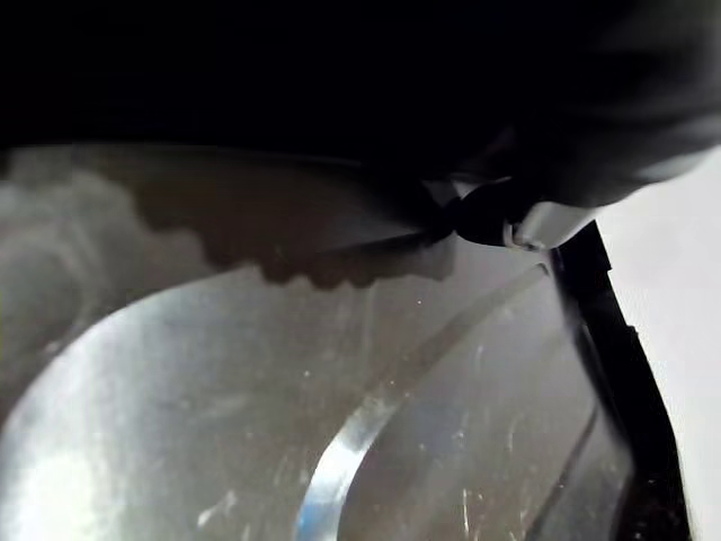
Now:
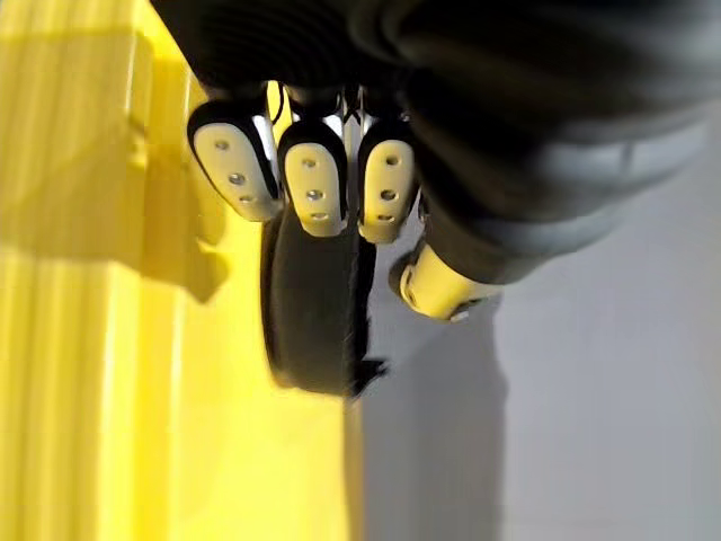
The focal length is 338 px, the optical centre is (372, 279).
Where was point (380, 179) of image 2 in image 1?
moved
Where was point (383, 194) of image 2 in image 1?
moved
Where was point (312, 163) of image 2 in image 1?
moved
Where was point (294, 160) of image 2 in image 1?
moved
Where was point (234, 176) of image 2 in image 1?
moved
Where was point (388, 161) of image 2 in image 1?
moved
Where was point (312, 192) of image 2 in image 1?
moved
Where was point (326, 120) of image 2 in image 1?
moved
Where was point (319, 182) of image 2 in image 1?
moved
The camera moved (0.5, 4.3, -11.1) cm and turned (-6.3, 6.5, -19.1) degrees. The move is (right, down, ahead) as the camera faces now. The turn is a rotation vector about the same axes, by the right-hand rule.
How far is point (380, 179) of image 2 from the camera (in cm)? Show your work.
Match in image 1: it moved, so can't triangulate
Depth ≈ 9.1 cm
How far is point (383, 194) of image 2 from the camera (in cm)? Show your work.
Match in image 1: it moved, so can't triangulate
Depth ≈ 9.5 cm
